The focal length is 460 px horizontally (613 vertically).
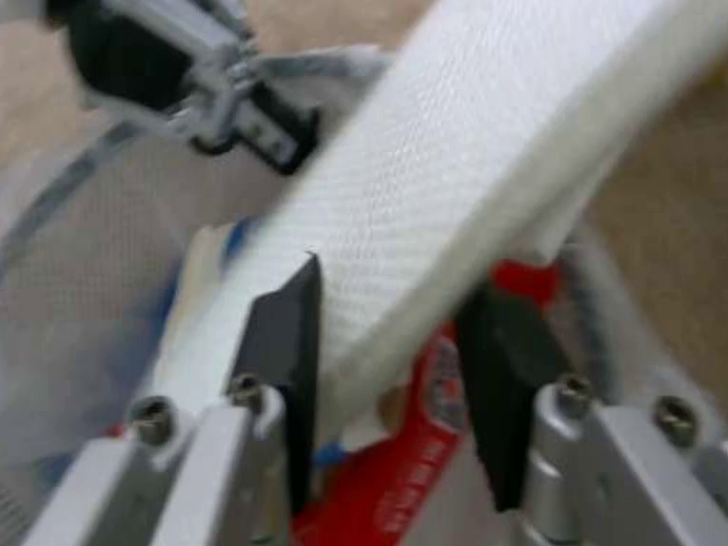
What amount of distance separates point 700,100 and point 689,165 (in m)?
0.130

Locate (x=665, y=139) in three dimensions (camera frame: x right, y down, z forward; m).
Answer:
(0.469, -0.156, 0.731)

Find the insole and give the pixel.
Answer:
(482, 146)

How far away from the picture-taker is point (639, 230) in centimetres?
65.1

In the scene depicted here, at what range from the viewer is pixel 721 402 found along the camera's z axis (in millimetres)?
522

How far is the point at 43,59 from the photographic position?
92.8 centimetres

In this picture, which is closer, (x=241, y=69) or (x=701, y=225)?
(x=241, y=69)

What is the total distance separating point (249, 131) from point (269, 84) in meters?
0.017

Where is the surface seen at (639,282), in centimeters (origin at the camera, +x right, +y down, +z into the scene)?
(35.9, 0.9, 61.0)

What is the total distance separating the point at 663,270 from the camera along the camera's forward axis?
0.616 meters

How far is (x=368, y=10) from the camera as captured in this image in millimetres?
993

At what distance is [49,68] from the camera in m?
0.915

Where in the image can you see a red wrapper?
(388, 497)

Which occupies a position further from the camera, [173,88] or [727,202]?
[727,202]

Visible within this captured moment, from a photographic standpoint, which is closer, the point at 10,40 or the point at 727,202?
the point at 727,202

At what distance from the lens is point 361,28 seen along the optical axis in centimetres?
95.0

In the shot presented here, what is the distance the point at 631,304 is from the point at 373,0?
715 mm

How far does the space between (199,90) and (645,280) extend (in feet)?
2.020

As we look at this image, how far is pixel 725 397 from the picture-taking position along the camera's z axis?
52.4 cm
